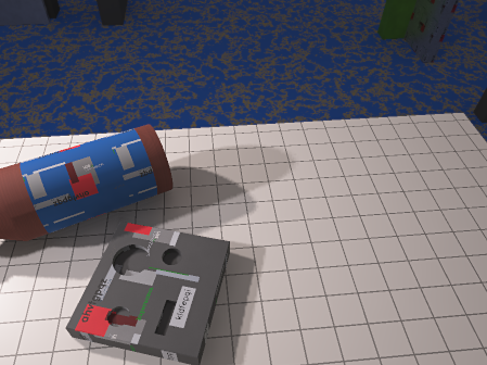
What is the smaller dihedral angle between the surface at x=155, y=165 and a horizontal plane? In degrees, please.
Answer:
58
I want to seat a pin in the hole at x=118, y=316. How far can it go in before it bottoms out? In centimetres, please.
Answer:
0.3
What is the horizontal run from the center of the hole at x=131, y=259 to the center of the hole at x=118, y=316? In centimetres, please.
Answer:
4.8
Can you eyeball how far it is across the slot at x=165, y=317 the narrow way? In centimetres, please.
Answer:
0.8
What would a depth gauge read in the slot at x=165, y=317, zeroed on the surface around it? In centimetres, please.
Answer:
0.4
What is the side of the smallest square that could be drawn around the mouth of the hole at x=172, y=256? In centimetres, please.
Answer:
1.6
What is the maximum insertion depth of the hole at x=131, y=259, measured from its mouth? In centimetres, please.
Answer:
0.6
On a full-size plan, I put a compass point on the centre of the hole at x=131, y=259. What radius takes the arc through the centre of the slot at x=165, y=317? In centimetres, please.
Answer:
5.9
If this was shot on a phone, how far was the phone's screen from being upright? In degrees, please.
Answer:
46
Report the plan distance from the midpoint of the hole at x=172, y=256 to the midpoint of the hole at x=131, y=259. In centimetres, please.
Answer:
3.3
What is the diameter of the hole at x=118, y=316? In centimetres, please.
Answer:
1.6
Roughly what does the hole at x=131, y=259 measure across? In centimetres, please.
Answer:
3.0
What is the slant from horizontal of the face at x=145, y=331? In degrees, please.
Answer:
0
